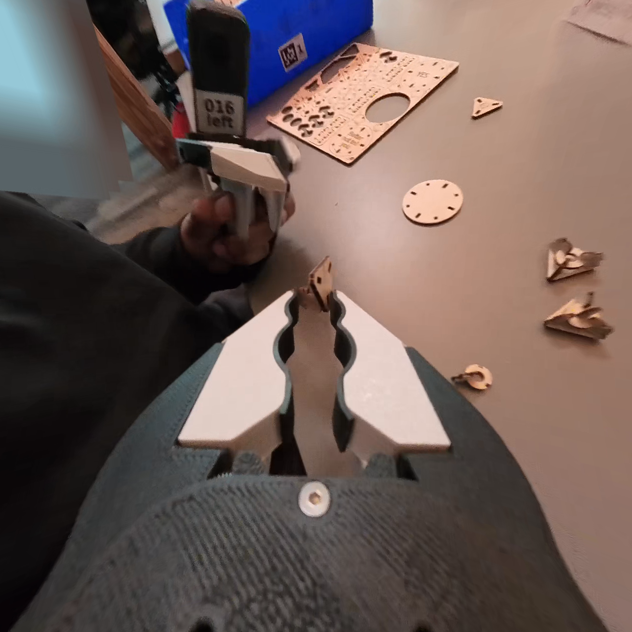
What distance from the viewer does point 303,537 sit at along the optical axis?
4.5 cm

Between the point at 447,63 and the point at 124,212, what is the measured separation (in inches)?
83.14

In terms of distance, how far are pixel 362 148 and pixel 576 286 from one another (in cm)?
25.0

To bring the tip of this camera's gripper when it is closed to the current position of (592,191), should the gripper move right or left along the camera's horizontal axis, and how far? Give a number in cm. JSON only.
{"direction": "right", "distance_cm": 22.4}

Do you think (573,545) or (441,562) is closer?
(441,562)

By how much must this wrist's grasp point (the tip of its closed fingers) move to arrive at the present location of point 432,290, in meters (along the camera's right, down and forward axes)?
(0.098, -0.007, 0.072)

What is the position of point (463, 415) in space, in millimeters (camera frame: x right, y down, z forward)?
(39, 26, 70)

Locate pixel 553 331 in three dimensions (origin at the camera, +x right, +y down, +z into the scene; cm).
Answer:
(16.6, 1.1, 18.6)

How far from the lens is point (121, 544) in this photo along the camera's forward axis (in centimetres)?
4.4

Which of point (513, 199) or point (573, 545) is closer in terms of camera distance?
point (573, 545)

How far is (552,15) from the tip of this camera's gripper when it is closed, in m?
0.45

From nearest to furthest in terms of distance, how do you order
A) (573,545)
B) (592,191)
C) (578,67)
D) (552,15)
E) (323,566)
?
(323,566)
(573,545)
(592,191)
(578,67)
(552,15)

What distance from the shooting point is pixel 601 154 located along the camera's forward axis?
224 mm

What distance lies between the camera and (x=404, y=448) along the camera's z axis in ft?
0.21

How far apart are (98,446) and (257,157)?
21.3cm

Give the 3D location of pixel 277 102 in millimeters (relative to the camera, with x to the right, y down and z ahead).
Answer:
(-59, -328, 408)

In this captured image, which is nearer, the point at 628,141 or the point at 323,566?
the point at 323,566

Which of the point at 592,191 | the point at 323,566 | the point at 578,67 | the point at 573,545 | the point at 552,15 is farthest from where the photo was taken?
the point at 552,15

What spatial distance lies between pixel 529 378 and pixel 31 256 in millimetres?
374

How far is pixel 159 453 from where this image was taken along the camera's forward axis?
61mm

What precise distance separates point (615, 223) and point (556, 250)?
51 mm

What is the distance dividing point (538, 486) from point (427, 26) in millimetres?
544

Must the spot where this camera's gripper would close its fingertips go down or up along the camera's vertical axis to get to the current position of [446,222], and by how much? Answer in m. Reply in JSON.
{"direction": "up", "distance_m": 0.072}

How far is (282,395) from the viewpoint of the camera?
0.07 metres

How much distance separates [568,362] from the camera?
0.580 feet

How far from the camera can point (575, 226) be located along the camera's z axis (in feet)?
0.68

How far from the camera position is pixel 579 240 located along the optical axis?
204 mm
